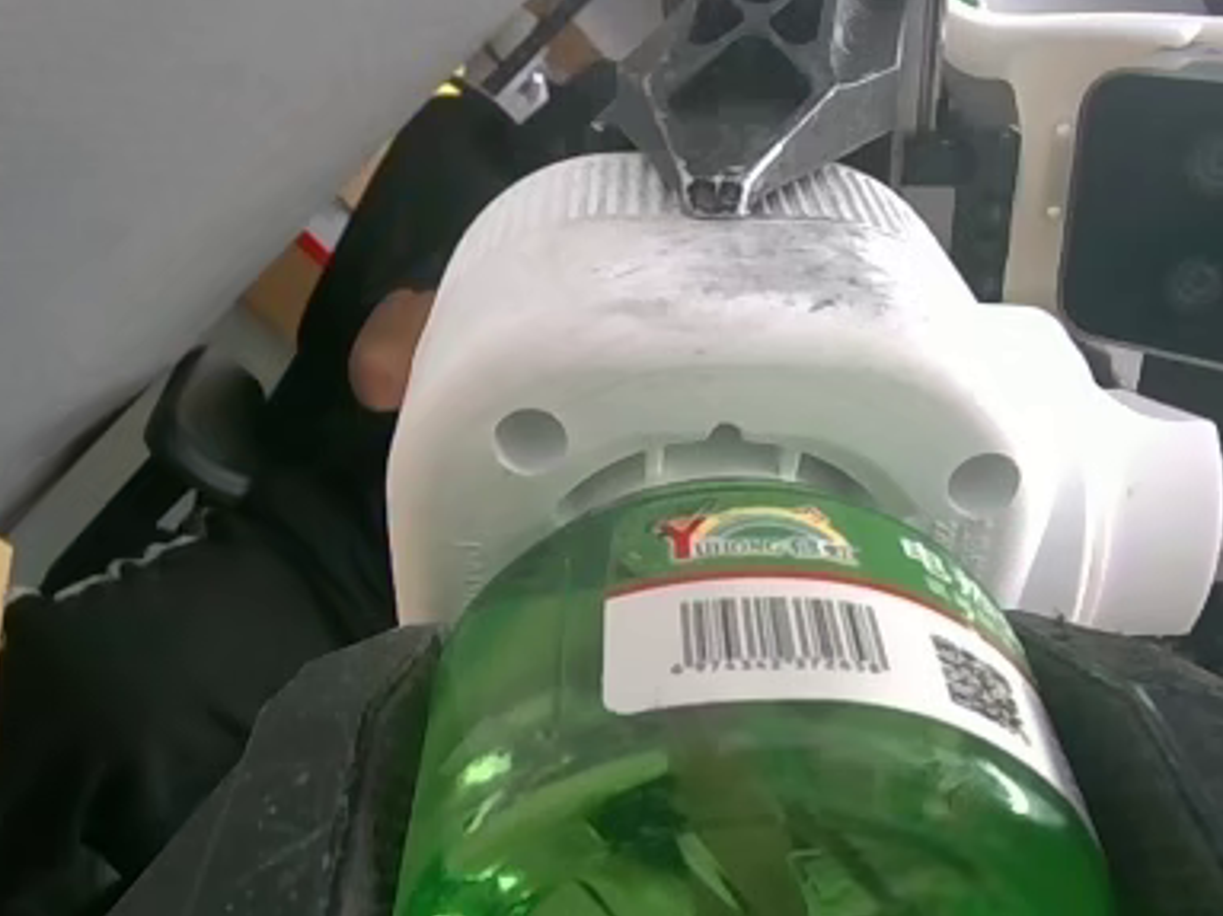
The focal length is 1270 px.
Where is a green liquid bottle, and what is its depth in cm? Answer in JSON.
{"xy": [755, 911], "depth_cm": 7.2}
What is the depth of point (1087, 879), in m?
0.071
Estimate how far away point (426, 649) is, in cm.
8.6
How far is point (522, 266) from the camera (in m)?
0.105
